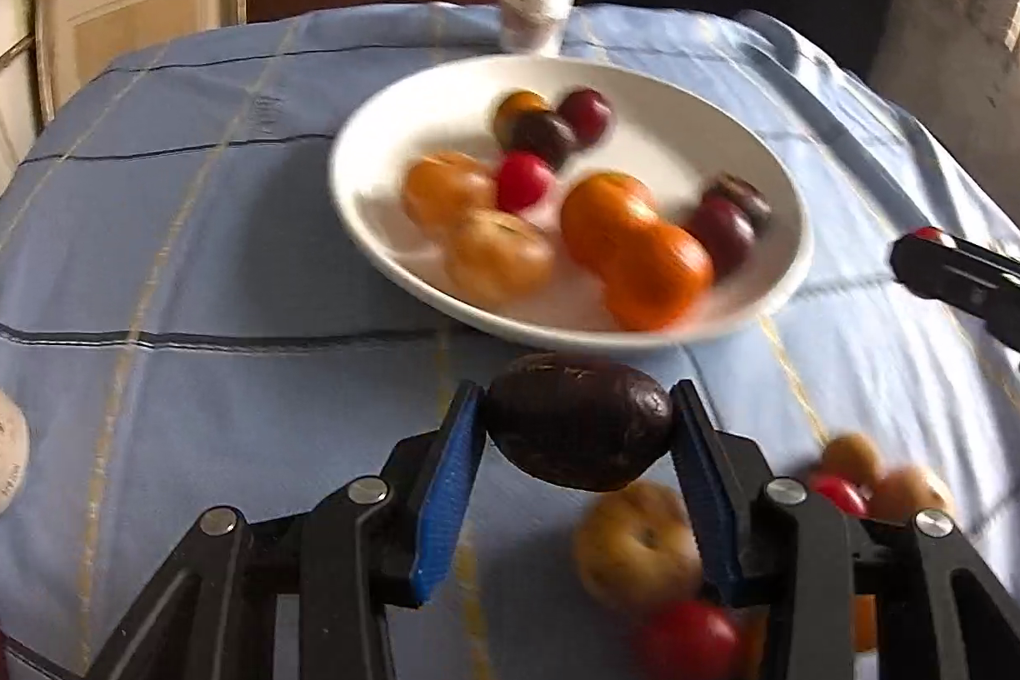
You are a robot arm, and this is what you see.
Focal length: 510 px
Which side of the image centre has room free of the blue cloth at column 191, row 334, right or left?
right
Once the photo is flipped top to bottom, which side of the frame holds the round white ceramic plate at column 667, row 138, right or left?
right
